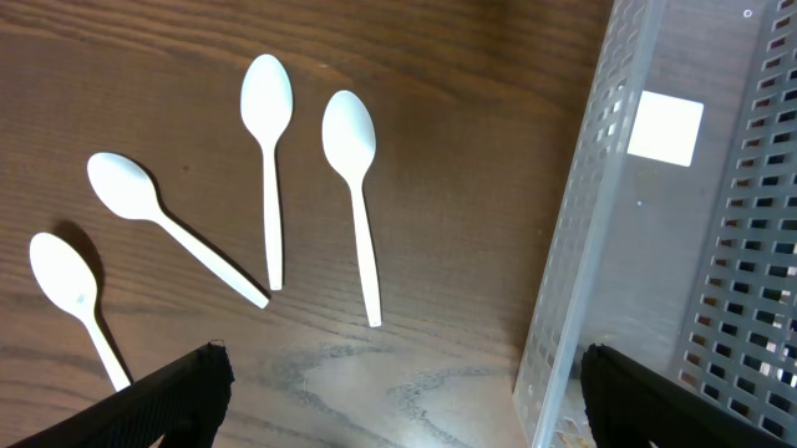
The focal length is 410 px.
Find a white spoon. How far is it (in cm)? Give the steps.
Location: (267, 97)
Edge pixels: (266, 55), (266, 266)
Size in pixels = 266 - 55 = 211 px
Physical size ≈ 15.1 cm
Depth = focal length * physical size / size in pixels = 410 * 15.1 / 211 = 29.3 cm
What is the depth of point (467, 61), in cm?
28.5
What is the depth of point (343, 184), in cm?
28.9
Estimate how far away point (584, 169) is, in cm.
25.2
